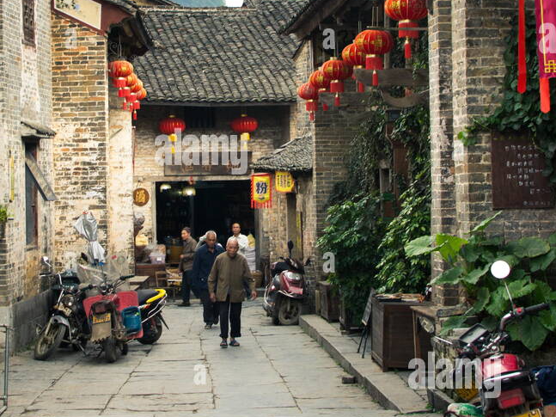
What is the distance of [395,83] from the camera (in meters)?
12.3

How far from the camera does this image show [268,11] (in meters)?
32.7

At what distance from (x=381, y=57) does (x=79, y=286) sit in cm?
553

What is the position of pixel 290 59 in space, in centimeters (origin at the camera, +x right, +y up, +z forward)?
(37, 434, 2961)

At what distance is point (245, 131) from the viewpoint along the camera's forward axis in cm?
2792

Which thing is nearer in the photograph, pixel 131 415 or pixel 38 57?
pixel 131 415

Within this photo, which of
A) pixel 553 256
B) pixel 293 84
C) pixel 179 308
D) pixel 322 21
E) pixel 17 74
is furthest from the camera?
pixel 293 84

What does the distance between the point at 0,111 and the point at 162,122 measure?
12670mm

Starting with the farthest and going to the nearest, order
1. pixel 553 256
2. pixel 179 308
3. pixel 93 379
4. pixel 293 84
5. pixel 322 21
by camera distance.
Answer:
pixel 293 84, pixel 179 308, pixel 322 21, pixel 93 379, pixel 553 256

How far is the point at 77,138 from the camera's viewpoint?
19.6 metres

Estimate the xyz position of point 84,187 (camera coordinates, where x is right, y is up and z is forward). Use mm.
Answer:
(-3796, 421, 19654)

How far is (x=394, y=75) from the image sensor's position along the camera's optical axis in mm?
12218

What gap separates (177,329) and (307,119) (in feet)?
27.1

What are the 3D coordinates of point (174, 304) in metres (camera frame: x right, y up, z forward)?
(-2.46, -2.28, 23.88)

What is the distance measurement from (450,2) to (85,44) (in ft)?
34.6

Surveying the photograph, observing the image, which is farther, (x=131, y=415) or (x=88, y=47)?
(x=88, y=47)

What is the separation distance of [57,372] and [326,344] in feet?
13.1

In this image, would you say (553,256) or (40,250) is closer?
(553,256)

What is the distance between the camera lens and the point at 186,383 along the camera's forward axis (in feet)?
40.4

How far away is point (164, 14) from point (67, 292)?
728 inches

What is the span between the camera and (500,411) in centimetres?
593

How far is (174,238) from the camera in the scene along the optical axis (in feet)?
96.9

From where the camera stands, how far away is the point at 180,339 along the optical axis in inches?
676
